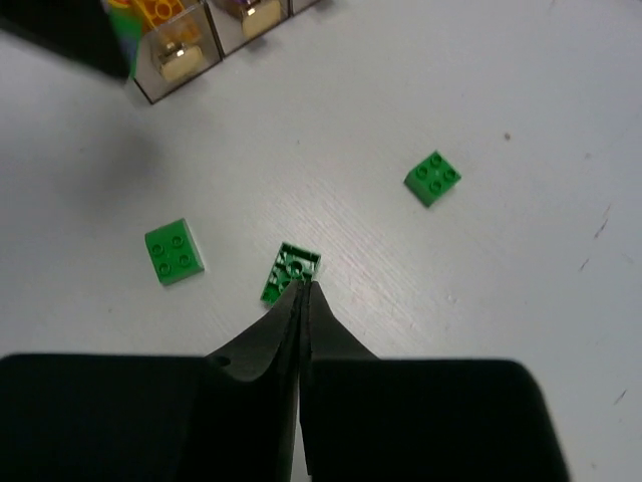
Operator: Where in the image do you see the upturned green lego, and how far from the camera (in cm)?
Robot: x=292, y=271, 30.0 cm
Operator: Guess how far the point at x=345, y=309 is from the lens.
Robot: 31.2 cm
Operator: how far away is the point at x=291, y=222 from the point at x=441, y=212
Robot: 12.8 cm
